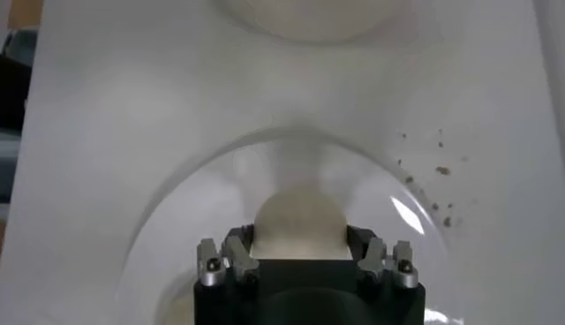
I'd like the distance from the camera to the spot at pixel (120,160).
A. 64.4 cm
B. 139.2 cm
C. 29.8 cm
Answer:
C.
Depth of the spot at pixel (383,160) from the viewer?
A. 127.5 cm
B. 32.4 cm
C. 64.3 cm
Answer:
B.
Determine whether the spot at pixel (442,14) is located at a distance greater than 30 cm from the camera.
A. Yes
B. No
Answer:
A.
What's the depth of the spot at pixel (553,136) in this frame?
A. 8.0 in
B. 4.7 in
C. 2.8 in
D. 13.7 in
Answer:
D.
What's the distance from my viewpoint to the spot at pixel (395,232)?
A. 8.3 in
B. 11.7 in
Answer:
B.
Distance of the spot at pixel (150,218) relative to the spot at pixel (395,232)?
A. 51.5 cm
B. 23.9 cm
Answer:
B.
